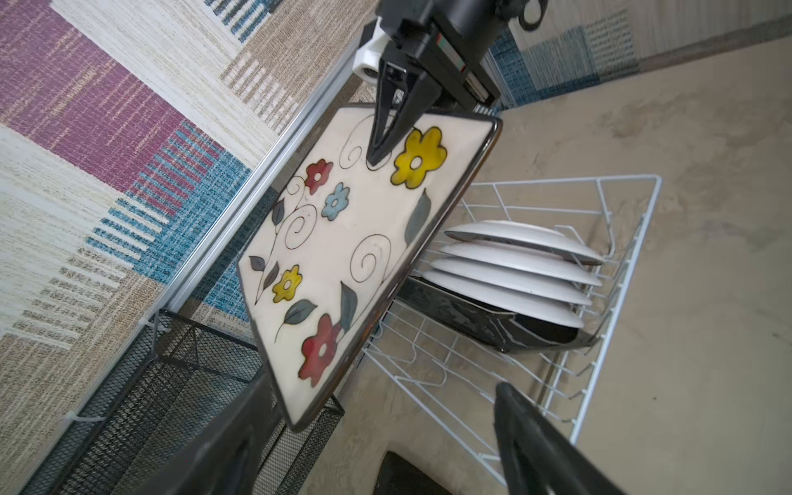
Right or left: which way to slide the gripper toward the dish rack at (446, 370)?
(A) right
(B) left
(A) right

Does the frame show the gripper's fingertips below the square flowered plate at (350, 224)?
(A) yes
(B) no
(A) yes

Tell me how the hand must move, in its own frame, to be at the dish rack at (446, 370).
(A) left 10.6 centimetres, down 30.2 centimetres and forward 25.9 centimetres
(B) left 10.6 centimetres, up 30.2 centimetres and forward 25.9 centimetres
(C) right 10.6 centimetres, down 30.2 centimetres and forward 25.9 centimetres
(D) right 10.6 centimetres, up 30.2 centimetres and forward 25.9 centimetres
(C) right 10.6 centimetres, down 30.2 centimetres and forward 25.9 centimetres

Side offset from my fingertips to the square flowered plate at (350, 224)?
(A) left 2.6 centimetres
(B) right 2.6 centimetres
(A) left 2.6 centimetres

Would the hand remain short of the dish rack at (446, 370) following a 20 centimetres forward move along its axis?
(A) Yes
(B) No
(A) Yes

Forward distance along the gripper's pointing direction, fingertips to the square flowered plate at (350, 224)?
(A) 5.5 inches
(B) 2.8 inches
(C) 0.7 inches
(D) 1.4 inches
(A) 5.5 inches

